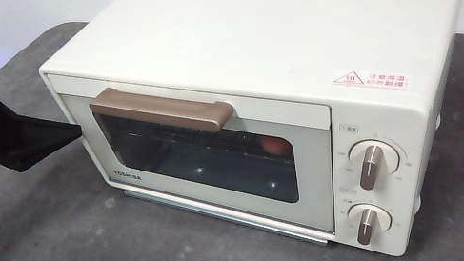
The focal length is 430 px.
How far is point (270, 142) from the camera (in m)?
0.394
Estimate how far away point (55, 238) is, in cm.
55.2
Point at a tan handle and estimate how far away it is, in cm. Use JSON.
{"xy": [171, 111], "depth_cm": 35.7}
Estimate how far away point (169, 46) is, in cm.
40.4
